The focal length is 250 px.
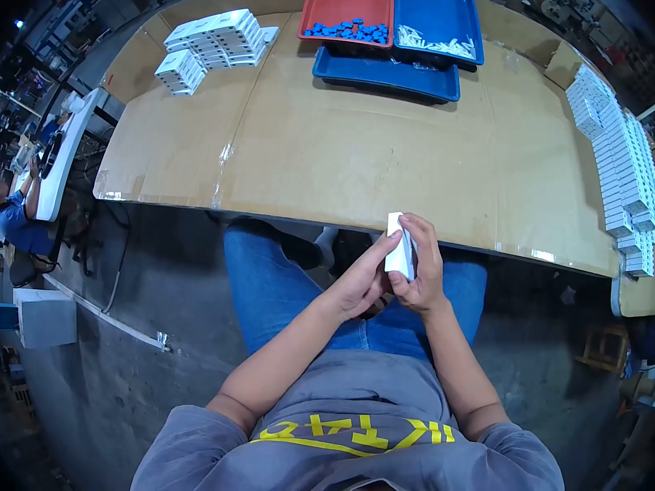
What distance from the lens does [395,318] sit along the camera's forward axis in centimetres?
50.1

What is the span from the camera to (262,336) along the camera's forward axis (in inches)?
18.96

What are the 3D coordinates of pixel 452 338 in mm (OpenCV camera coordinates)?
(205, 153, 359)

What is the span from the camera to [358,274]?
1.045ft

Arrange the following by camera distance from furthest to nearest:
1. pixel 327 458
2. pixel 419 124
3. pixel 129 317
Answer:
pixel 129 317
pixel 419 124
pixel 327 458

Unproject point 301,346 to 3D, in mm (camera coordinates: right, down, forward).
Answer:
(-38, 148, 350)

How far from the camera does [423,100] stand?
493 mm

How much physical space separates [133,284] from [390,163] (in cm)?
164.3

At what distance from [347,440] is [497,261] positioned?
3.883 feet

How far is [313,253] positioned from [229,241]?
16.94 inches

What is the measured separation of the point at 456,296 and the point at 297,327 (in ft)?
1.112

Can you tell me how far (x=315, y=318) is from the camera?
1.114 ft

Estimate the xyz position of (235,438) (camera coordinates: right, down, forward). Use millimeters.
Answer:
(-114, 236, 227)

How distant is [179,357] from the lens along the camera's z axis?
3.960 feet

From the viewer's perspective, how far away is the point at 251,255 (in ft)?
1.848

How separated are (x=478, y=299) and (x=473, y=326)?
2.54 inches

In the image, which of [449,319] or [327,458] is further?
[449,319]

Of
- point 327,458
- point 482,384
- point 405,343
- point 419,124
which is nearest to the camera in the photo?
point 327,458

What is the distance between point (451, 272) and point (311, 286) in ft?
1.021

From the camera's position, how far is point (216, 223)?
118.3 centimetres

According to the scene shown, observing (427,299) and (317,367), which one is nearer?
(427,299)

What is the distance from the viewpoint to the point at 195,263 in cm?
120.8

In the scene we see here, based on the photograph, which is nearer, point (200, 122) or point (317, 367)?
point (317, 367)
